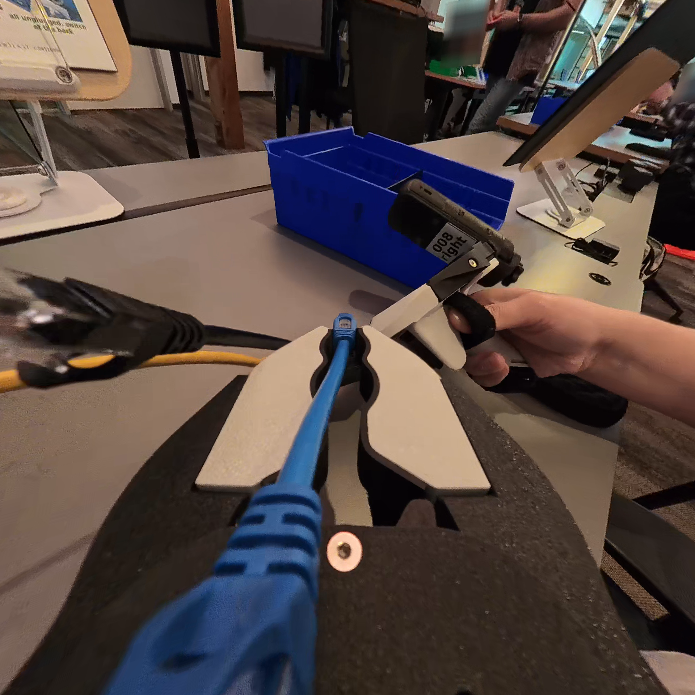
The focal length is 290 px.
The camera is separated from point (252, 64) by 158.3 in.
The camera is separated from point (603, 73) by 18.7 in.
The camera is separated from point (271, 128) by 132.0 in.
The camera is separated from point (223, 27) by 84.1 in.
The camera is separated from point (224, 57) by 88.1 in.
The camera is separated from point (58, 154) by 82.1 in.
